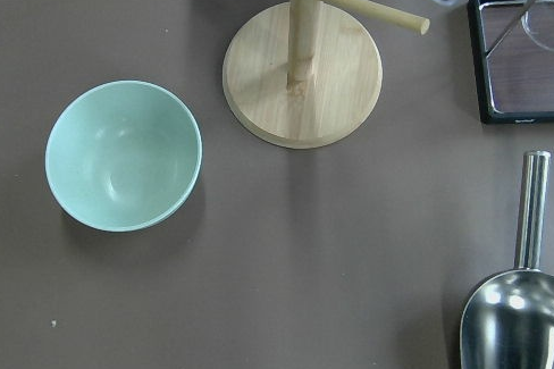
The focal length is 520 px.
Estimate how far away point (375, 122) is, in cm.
49.1
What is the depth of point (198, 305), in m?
0.463
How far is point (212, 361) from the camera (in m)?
0.451
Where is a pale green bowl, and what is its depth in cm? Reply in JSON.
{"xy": [125, 143], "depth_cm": 49.1}
